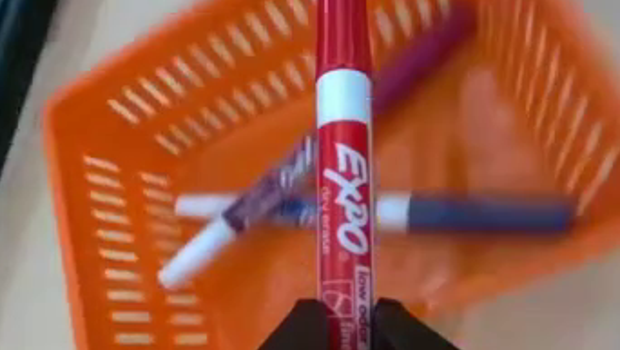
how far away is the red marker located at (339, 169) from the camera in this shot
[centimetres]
10.2 centimetres

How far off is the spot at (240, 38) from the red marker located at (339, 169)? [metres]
0.103 metres

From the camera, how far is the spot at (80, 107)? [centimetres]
19.6 centimetres

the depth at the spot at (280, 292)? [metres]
0.201 metres

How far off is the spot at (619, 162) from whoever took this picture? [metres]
0.131 metres

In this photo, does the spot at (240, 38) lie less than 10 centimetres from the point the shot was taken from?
No

